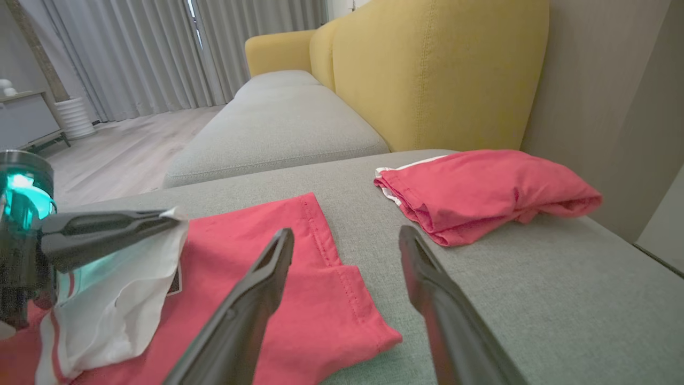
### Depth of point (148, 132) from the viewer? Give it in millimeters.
about 2366 mm

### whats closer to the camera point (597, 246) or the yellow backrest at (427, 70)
point (597, 246)

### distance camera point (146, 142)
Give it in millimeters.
about 2089 mm

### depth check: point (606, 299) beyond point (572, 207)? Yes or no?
no

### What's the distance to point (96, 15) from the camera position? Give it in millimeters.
about 2577 mm

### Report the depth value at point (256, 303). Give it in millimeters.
about 79 mm

